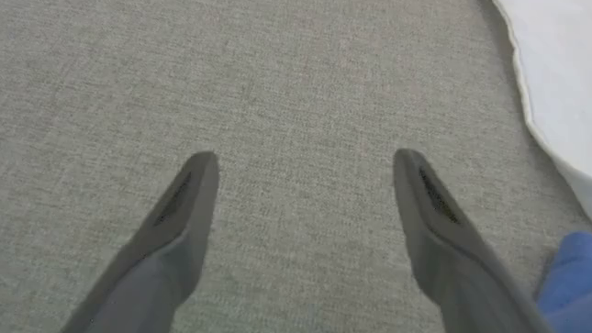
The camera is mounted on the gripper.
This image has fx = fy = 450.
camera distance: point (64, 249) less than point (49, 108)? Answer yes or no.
yes
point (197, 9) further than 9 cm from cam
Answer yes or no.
yes
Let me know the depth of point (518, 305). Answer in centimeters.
Point (518, 305) is at a depth of 7.5 cm.
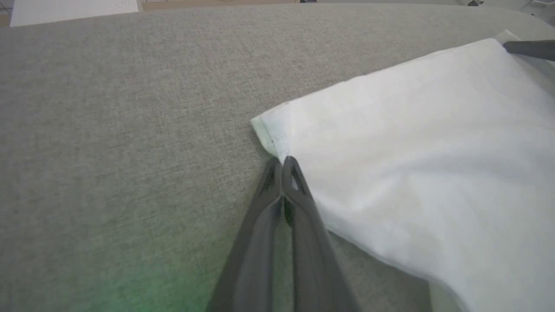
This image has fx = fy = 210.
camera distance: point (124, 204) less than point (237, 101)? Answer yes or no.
yes
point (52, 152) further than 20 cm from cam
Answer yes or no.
no
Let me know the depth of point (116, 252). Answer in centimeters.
Point (116, 252) is at a depth of 7.2 cm.
